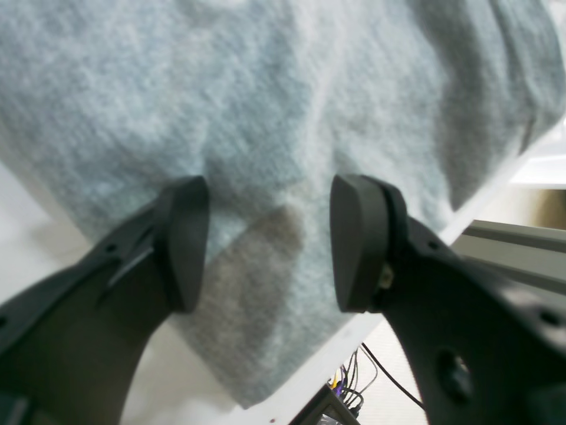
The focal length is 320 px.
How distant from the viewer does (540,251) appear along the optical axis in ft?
0.71

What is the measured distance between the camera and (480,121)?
0.554 ft

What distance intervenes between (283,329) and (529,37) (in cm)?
19.4

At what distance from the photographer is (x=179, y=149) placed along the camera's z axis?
12.3 centimetres

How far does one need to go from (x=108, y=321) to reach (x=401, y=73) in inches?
6.32

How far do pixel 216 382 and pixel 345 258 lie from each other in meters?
0.10

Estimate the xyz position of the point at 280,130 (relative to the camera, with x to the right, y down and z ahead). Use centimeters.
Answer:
(-0.1, -3.4, 13.3)

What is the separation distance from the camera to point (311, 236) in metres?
0.13

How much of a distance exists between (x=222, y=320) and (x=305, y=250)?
4.5 cm

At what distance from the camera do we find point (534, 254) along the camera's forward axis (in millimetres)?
217

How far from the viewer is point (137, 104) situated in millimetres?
119

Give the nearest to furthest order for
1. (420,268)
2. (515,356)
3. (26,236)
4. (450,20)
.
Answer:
(515,356), (420,268), (26,236), (450,20)

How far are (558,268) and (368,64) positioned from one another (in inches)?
6.90

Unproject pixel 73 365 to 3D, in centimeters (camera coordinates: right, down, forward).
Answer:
(-4.1, 3.0, 6.2)

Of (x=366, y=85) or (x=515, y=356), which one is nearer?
(x=515, y=356)

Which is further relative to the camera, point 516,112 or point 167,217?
point 516,112

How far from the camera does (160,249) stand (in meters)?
0.08

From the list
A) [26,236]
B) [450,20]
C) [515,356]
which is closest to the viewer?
[515,356]

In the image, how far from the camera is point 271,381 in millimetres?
137

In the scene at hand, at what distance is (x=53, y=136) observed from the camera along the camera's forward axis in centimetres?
11.0

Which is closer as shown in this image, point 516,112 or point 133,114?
point 133,114

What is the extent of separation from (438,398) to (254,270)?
3.19 inches

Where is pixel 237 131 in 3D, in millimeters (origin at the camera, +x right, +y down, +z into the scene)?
(-18, -33, 129)
